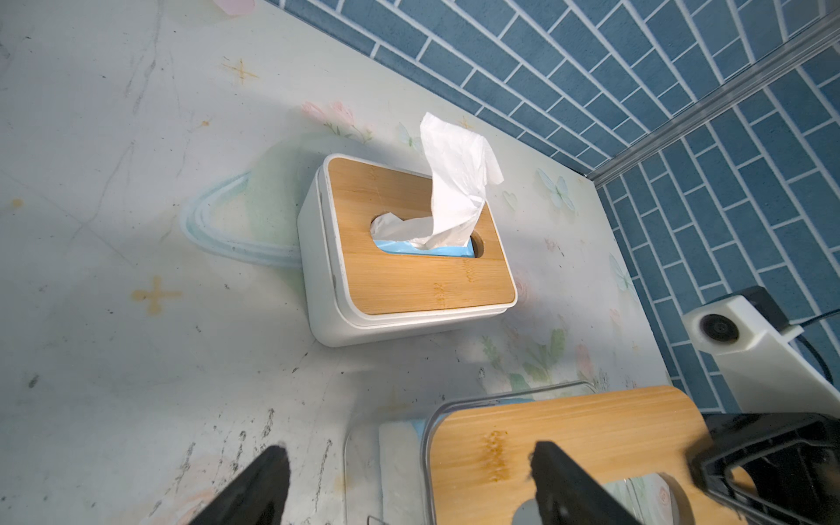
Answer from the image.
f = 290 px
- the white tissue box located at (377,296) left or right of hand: left
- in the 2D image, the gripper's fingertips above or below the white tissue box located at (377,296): below
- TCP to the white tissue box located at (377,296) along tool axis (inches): 4
